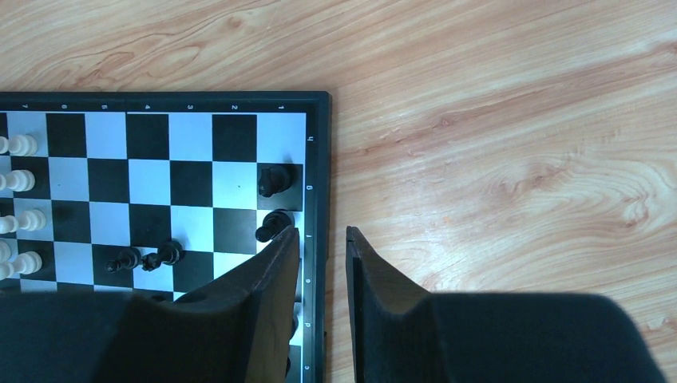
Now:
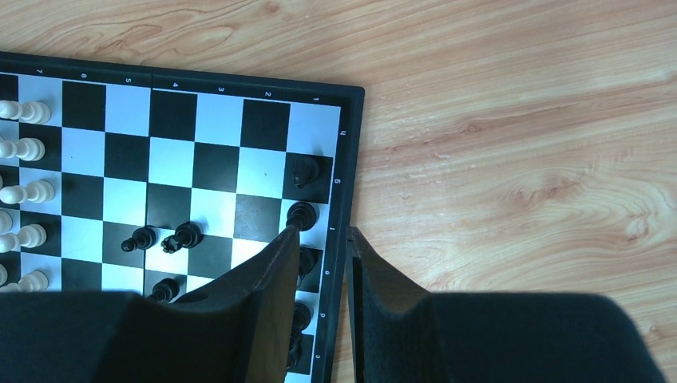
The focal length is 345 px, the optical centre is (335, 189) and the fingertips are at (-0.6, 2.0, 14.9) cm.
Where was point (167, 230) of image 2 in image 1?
[151, 249]
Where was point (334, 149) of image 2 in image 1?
[304, 156]
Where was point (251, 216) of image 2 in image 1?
[229, 229]
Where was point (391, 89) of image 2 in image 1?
[358, 90]
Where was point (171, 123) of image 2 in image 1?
[146, 144]
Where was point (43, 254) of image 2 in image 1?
[40, 279]
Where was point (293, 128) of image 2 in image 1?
[261, 138]
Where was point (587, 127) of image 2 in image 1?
[567, 109]
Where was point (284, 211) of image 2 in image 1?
[259, 221]
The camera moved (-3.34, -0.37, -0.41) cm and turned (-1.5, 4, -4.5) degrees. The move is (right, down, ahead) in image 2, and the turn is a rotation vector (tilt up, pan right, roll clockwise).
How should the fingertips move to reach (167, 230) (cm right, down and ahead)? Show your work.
Match in image 1: (151, 249)
Lens distortion: small
Without the rotation = (151, 249) rotated by (1.5, -4, 4.5) degrees = (116, 226)
Parallax in x = 116 - 167 = -51 px
Pixels from centre = 116 - 335 = -219 px
Depth = (focal length · move right - pixels from centre · move ahead) / parallax = (345 · (-3.34) - (-219) · (-0.41)) / (-51) = (-1152.3 - 89.79) / (-51) = -1242.09 / (-51) = 24.4 cm
Right of the camera = (x - centre x) · depth / focal length = (167 - 335) · 24.4 / 345 = -11.9 cm
Down from the camera = (y - centre y) · depth / focal length = (230 - 189) · 24.4 / 345 = 2.9 cm
Offset = (right, down, depth) - fingertips = (-11.9, 2.9, 24.4) - (-0.6, 2.0, 14.9) = (-11.3, 0.9, 9.5) cm
Between the fingers? no
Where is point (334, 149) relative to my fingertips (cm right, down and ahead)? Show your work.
Match in image 1: (304, 156)
Lens distortion: small
Without the rotation = (304, 156) rotated by (1.5, -4, 4.5) degrees = (283, 143)
Parallax in x = 283 - 334 = -51 px
Pixels from centre = 283 - 335 = -52 px
Depth = (focal length · move right - pixels from centre · move ahead) / parallax = (345 · (-3.34) - (-52) · (-0.41)) / (-51) = (-1152.3 - 21.32) / (-51) = -1173.62 / (-51) = 23.0 cm
Right of the camera = (x - centre x) · depth / focal length = (334 - 335) · 23.0 / 345 = -0.1 cm
Down from the camera = (y - centre y) · depth / focal length = (149 - 189) · 23.0 / 345 = -2.7 cm
Offset = (right, down, depth) - fingertips = (-0.1, -2.7, 23.0) - (-0.6, 2.0, 14.9) = (0.5, -4.7, 8.1) cm
Between the fingers? no
